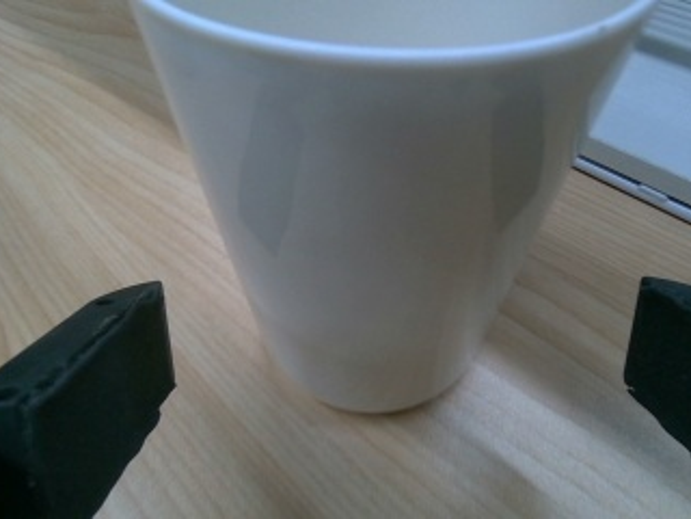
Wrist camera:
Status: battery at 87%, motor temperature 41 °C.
**So how far away from us is the spot at [687, 143] in this picture? (Unit: meters) Return JSON.**
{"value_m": 0.169}

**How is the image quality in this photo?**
The picture is somewhat soft and grainy, but the main shapes are easy to make out.

**How far off is the cup at [387, 195] from whoever took this picture? (Unit: meters) Return JSON.**
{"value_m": 0.065}

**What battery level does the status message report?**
The status message reports a battery level of 87%.

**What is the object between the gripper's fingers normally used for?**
Holding drinks

**How far into the scene is the spot at [350, 132], counting from the camera? (Unit: meters) Return JSON.**
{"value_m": 0.057}

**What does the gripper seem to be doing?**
It seems to be lining up its open fingers around a white cup, perhaps to grasp it.

**Tell me the distance between the camera and the spot at [249, 401]. (Unit: meters) Return JSON.**
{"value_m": 0.129}

